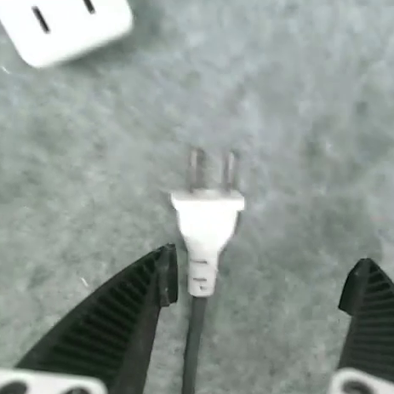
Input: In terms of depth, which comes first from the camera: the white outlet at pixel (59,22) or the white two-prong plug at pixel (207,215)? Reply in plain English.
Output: The white outlet.
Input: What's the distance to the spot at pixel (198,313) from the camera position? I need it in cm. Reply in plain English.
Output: 15.3 cm or so.
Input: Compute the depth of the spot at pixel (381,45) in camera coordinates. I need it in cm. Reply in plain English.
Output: About 13.6 cm from the camera.
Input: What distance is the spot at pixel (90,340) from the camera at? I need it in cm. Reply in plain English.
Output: 8.8 cm or so.
